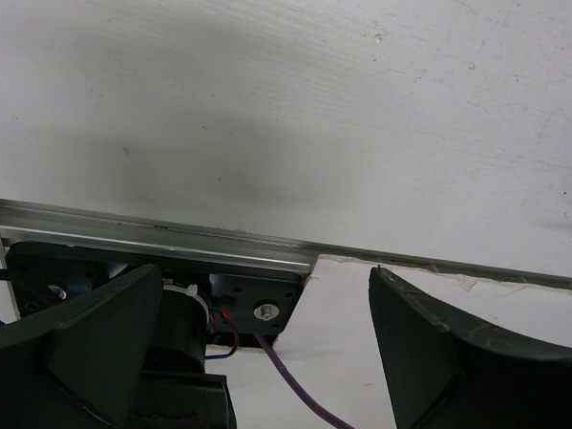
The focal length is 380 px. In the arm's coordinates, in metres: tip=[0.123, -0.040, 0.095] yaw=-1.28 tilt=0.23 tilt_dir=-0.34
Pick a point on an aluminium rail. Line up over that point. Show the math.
Aluminium rail: at (170, 244)
Going straight down, the gripper lands at: (247, 165)
Error right in the picture ≈ -0.055 m
Error up in the picture ≈ -0.057 m
Picture right, in the arm's axes = (cos(yaw), sin(yaw)) = (cos(-1.28), sin(-1.28)) = (0.287, -0.958)
Picture up, in the arm's axes = (-sin(yaw), cos(yaw)) = (0.958, 0.287)
Move = error right × picture right + error up × picture up = -0.055 × (0.287, -0.958) + (-0.057) × (0.958, 0.287) = (-0.070, 0.036) m
New position = tip + move = (0.123, -0.040) + (-0.070, 0.036) = (0.053, -0.004) m
Length of the move = √((-0.070)² + 0.036²) = 0.079 m
Lined up to begin with (within 0.02 m)? 0.079 ≥ 0.02, so no
